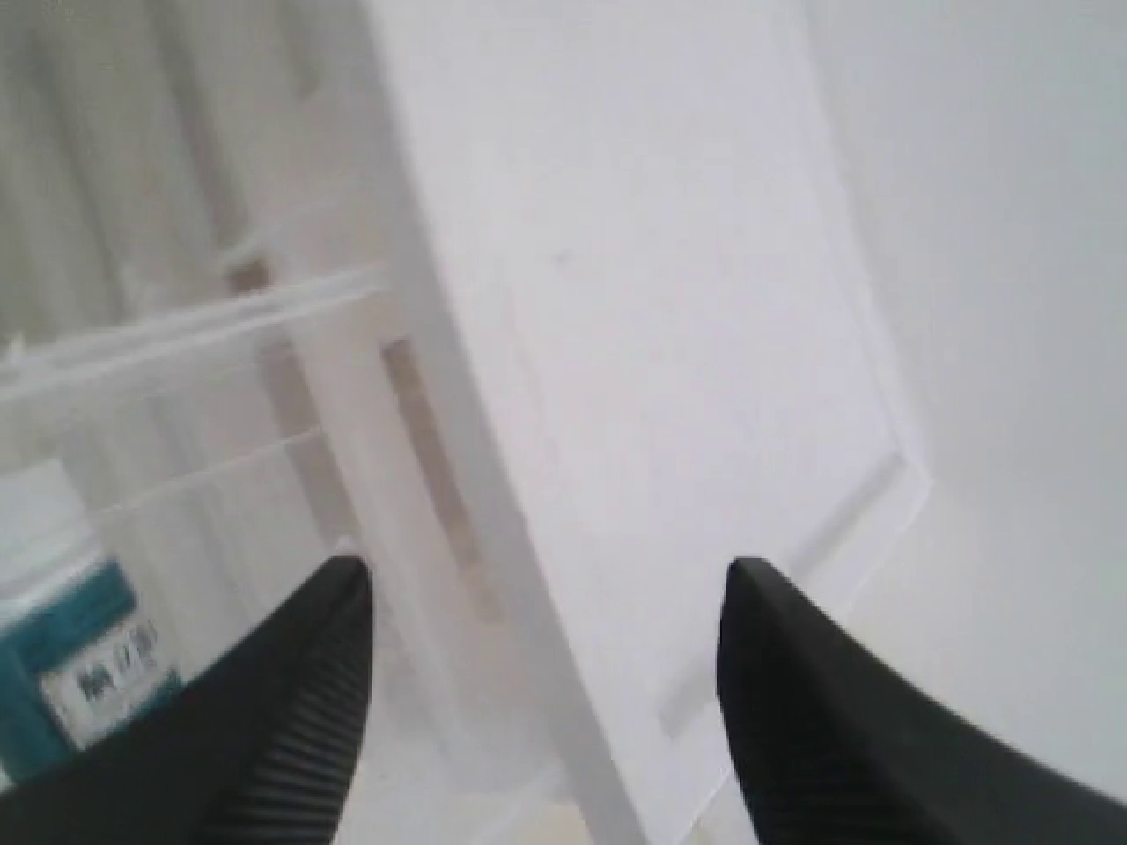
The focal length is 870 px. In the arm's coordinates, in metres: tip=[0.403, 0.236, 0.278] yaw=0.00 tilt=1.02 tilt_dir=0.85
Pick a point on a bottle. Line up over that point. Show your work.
Bottle: at (69, 655)
Spot straight below the gripper: (165, 641)
Error right in the picture ≈ -0.021 m
Error up in the picture ≈ -0.003 m
Picture right, in the arm's axes = (cos(yaw), sin(yaw)) = (cos(0.00), sin(0.00)) = (1.000, 0.000)
Picture up, in the arm's axes = (-sin(yaw), cos(yaw)) = (0.000, 1.000)
Move = error right · picture right + error up · picture up = -0.021 · (1.000, 0.000) + (-0.003) · (0.000, 1.000) = (-0.021, -0.003) m
Goal = tip + move = (0.403, 0.236) + (-0.021, -0.003) = (0.382, 0.233) m
Length of the move = √((-0.021)² + (-0.003)²) = 0.021 m
Lined up before the move (within 0.02 m)? 0.021 ≥ 0.02, so no
